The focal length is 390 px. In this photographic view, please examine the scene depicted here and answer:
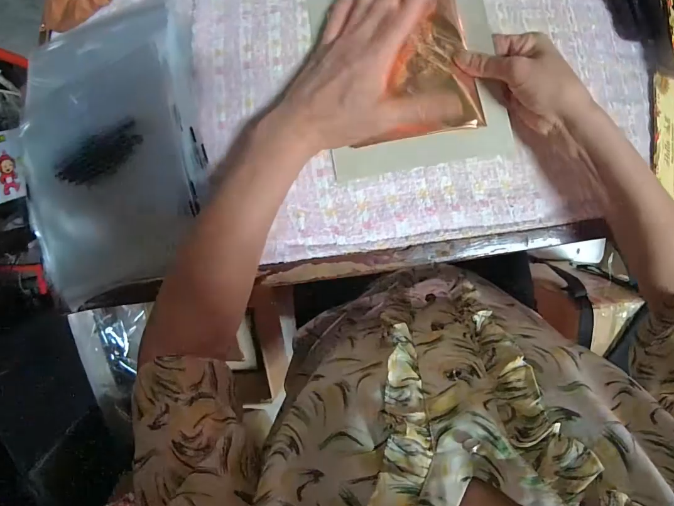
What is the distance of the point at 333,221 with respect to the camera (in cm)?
35.2

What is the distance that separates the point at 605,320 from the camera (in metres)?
0.53

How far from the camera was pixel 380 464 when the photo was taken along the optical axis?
0.657 feet

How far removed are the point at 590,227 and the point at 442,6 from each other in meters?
0.27

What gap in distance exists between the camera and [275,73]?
0.34 metres

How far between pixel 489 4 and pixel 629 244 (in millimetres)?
279

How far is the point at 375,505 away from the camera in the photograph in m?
0.17

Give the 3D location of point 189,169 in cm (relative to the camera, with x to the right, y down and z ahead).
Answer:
(-13.9, -7.5, 33.7)

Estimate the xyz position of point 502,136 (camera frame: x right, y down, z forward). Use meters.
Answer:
(0.147, -0.107, 0.318)

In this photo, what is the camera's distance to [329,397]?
0.821ft

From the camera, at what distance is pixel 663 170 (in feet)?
1.06

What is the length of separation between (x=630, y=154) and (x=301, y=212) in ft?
0.97

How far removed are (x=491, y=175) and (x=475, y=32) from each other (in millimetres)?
140

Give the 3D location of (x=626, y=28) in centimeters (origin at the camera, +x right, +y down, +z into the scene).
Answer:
(32.5, -27.1, 30.2)

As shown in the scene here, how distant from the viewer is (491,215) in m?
0.35

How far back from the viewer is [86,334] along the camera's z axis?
94.5 cm

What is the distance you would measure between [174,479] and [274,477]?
69mm

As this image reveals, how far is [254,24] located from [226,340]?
296 millimetres
